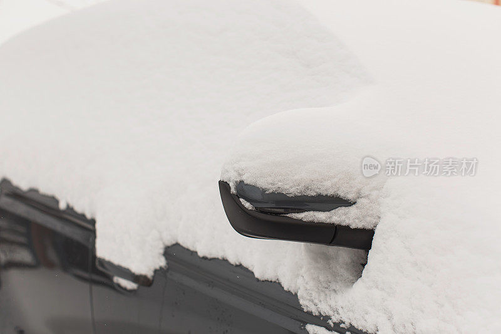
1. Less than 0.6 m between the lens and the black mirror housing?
nope
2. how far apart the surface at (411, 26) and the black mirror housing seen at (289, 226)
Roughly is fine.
About 0.46 m apart.
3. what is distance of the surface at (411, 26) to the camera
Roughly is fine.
Maybe 1.26 m.
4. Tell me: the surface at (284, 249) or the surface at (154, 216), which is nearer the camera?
Looks like the surface at (284, 249).
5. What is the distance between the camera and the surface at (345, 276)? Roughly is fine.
It's roughly 1.13 m from the lens.
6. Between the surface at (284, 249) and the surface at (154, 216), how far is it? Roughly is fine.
Approximately 0.32 m.
